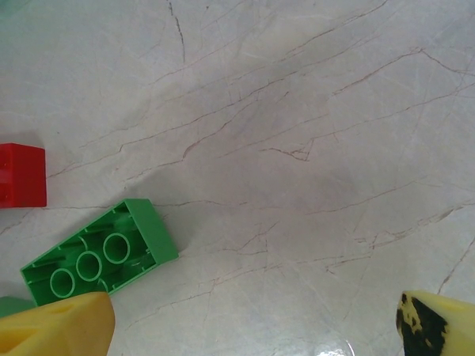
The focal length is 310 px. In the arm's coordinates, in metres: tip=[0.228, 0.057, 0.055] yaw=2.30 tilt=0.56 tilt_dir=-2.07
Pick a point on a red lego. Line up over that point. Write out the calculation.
Red lego: at (21, 161)
Spot straight below the gripper: (275, 277)
Gap right in the picture ≈ -0.124 m
Gap up in the picture ≈ 0.055 m
Picture right, in the arm's axes = (cos(yaw), sin(yaw)) = (cos(2.30), sin(2.30)) = (-0.666, 0.746)
Picture up, in the arm's axes = (-sin(yaw), cos(yaw)) = (-0.746, -0.666)
Move = gap right × picture right + gap up × picture up = -0.124 × (-0.666, 0.746) + 0.055 × (-0.746, -0.666) = (0.042, -0.129) m
New position = tip + move = (0.228, 0.057) + (0.042, -0.129) = (0.270, -0.072) m
Distance to move = √(0.042² + (-0.129)²) = 0.136 m
Lined up before moving (within 0.02 m)? 0.136 ≥ 0.02, so no
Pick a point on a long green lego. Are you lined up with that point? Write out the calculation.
Long green lego: at (127, 241)
Spot straight below the gripper: (275, 277)
Gap right in the picture ≈ -0.058 m
Gap up in the picture ≈ 0.017 m
Picture right, in the arm's axes = (cos(yaw), sin(yaw)) = (cos(2.30), sin(2.30)) = (-0.666, 0.746)
Picture up, in the arm's axes = (-sin(yaw), cos(yaw)) = (-0.746, -0.666)
Move = gap right × picture right + gap up × picture up = -0.058 × (-0.666, 0.746) + 0.017 × (-0.746, -0.666) = (0.026, -0.055) m
New position = tip + move = (0.228, 0.057) + (0.026, -0.055) = (0.254, 0.002) m
Distance to move = √(0.026² + (-0.055)²) = 0.061 m
Lined up (within 0.02 m)? 0.061 ≥ 0.02, so no
